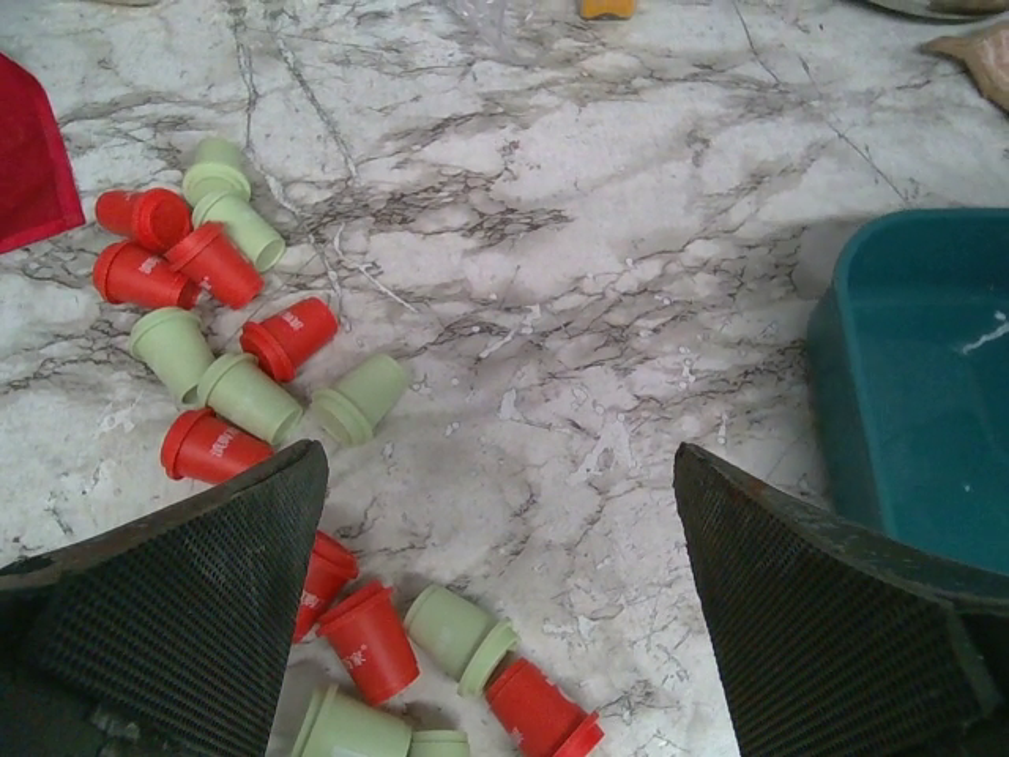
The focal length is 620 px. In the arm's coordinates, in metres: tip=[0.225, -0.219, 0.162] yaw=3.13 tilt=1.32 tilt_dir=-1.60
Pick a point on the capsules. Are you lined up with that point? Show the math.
Capsules: pixel (238, 396)
Spot straight below the gripper: (469, 562)
Offset right in the image ≈ -0.112 m
Offset up in the image ≈ 0.070 m
Image right, in the arm's axes = (cos(yaw), sin(yaw)) = (cos(3.13), sin(3.13)) = (-1.000, 0.012)
Image up, in the arm's axes = (-sin(yaw), cos(yaw)) = (-0.012, -1.000)
Move = offset right × image right + offset up × image up = -0.112 × (-1.000, 0.012) + 0.070 × (-0.012, -1.000) = (0.111, -0.071) m
New position = tip + move = (0.225, -0.219) + (0.111, -0.071) = (0.336, -0.290) m
Length of the move = √(0.111² + (-0.071)²) = 0.132 m
Lined up (within 0.02 m)? 0.132 ≥ 0.02, so no
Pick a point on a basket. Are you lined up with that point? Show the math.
Basket: pixel (923, 380)
Spot straight below the gripper: (469, 562)
Offset right in the image ≈ 0.251 m
Offset up in the image ≈ 0.100 m
Image right, in the arm's axes = (cos(yaw), sin(yaw)) = (cos(3.13), sin(3.13)) = (-1.000, 0.012)
Image up, in the arm's axes = (-sin(yaw), cos(yaw)) = (-0.012, -1.000)
Move = offset right × image right + offset up × image up = 0.251 × (-1.000, 0.012) + 0.100 × (-0.012, -1.000) = (-0.252, -0.097) m
New position = tip + move = (0.225, -0.219) + (-0.252, -0.097) = (-0.027, -0.316) m
Length of the move = √((-0.252)² + (-0.097)²) = 0.270 m
Lined up (within 0.02 m)? 0.270 ≥ 0.02, so no
